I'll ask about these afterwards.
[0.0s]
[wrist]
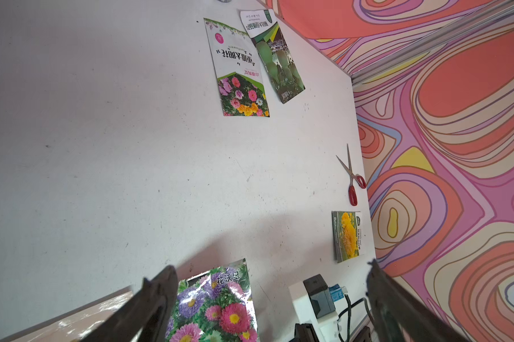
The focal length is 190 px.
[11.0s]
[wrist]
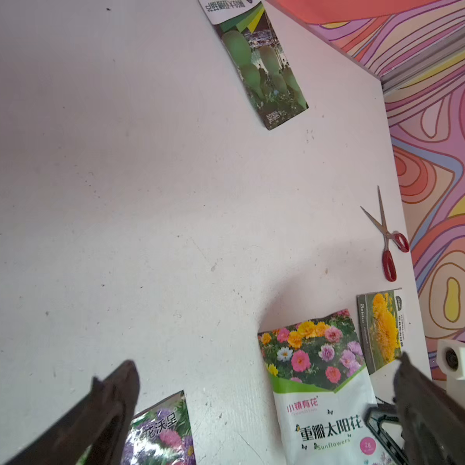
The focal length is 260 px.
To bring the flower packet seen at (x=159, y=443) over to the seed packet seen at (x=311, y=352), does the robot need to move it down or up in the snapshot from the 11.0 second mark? up
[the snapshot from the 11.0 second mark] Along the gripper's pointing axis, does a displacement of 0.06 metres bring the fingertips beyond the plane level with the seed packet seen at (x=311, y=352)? no
